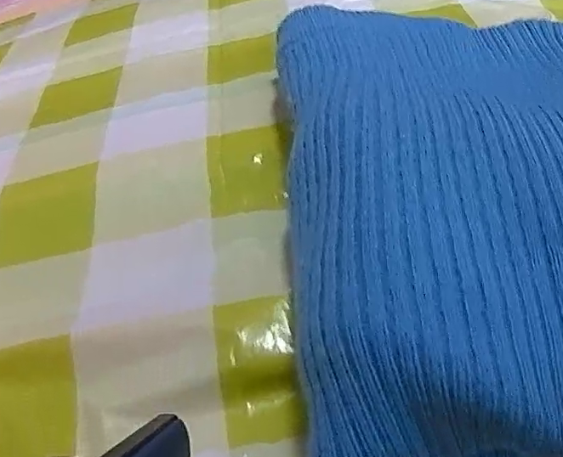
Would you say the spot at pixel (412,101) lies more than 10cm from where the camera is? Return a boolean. true
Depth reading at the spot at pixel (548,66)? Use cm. about 24.9cm
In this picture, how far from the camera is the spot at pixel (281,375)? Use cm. about 20.7cm
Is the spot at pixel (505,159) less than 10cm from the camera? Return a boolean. false
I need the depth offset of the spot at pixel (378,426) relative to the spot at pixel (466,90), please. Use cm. about -7.9cm
